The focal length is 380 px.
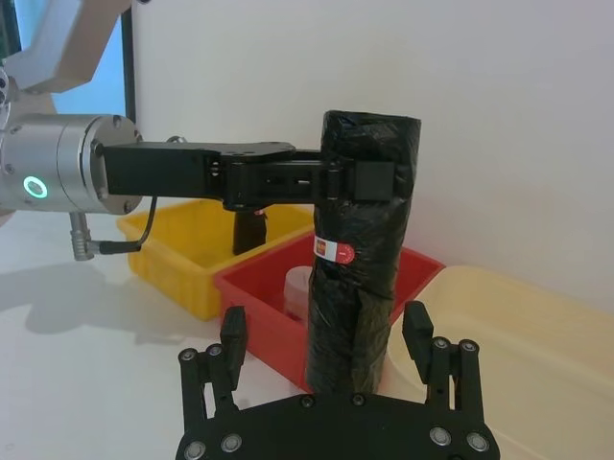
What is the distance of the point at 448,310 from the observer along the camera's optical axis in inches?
19.52

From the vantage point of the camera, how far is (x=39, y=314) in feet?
1.359

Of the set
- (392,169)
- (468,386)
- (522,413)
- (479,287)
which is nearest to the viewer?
(468,386)

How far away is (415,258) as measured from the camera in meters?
0.513

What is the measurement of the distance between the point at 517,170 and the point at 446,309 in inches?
7.75

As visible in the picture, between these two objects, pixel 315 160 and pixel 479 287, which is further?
pixel 479 287

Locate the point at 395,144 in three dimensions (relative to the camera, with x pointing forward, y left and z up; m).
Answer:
(0.184, -0.042, 0.042)

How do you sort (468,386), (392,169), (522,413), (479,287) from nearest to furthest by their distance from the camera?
(468,386) → (392,169) → (522,413) → (479,287)

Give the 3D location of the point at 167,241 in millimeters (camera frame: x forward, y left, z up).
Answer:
(541, 203, -17)

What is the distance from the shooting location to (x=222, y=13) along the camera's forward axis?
25.40 inches

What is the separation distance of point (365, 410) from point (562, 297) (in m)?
0.431

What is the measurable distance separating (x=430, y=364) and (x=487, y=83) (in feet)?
1.383

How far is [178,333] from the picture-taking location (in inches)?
16.39

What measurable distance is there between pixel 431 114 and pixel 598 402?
387 millimetres

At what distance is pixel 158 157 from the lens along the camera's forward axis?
203mm

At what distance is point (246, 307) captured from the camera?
0.371 m

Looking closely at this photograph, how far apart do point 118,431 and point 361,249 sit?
0.275 m

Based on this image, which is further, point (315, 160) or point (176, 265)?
point (176, 265)

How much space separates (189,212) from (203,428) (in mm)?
489

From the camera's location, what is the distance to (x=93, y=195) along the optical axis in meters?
0.216

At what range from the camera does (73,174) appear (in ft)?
0.698

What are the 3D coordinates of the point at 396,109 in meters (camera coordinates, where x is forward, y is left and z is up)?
(0.538, -0.126, 0.173)
